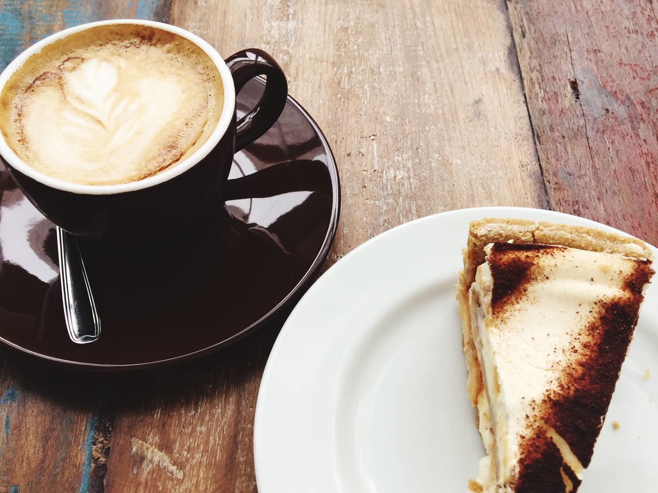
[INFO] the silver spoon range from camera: 37.5 centimeters.
